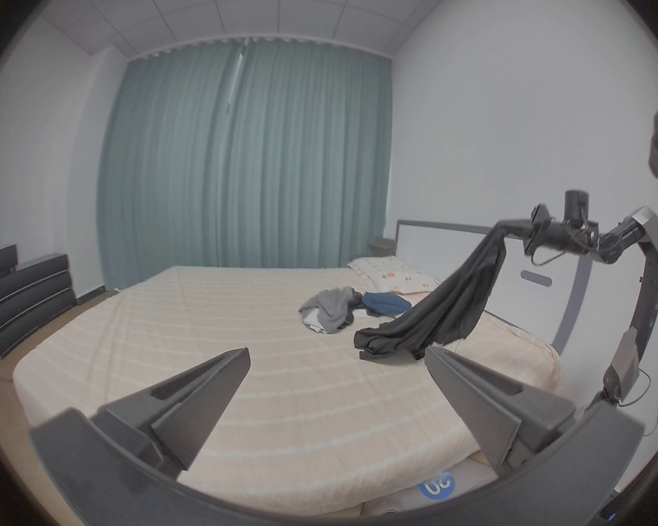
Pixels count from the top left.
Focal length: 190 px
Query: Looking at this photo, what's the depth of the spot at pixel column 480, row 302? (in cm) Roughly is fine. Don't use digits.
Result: Thirty-six centimetres
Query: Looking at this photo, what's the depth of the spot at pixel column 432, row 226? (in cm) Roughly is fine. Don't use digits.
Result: One hundred twenty-three centimetres
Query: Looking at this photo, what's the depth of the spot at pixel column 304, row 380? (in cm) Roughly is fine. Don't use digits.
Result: Forty-seven centimetres
